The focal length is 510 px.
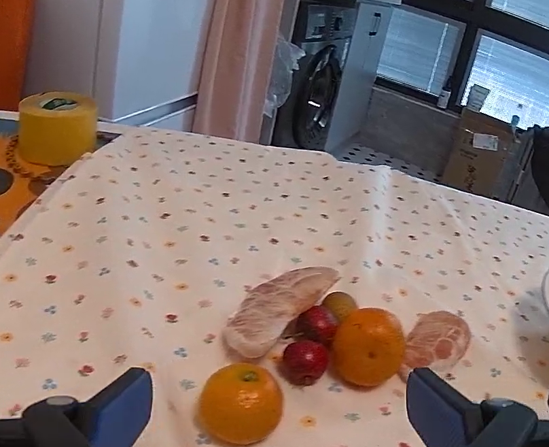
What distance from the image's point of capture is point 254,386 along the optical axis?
220 millimetres

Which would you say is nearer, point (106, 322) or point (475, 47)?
point (106, 322)

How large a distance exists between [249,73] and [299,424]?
1.164m

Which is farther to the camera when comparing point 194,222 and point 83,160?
point 83,160

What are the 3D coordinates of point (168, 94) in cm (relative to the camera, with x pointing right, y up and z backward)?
(-24.3, 29.8, -112.8)

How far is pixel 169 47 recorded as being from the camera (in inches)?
41.56

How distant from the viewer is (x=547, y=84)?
2.488 metres

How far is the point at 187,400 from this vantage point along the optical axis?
0.791ft

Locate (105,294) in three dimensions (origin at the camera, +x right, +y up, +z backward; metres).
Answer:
(-0.099, -0.040, -0.282)

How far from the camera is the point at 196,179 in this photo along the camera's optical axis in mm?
462

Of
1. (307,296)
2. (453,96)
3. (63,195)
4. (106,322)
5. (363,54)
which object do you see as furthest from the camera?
(453,96)

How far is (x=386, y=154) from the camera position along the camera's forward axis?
9.460ft

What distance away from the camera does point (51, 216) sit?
34.6cm

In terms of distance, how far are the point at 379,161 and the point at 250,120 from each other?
4.981 feet

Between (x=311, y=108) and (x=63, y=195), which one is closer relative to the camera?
(x=63, y=195)

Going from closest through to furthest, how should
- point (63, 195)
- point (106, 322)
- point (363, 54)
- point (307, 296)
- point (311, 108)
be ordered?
point (106, 322) < point (307, 296) < point (63, 195) < point (311, 108) < point (363, 54)

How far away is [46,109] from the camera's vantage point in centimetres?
45.6

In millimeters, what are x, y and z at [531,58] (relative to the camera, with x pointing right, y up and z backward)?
(1430, 944, -2472)

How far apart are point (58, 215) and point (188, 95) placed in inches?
36.22

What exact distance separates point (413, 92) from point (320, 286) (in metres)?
2.744

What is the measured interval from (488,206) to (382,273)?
260mm

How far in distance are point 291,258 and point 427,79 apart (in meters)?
2.705

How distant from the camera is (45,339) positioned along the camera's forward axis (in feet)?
0.825
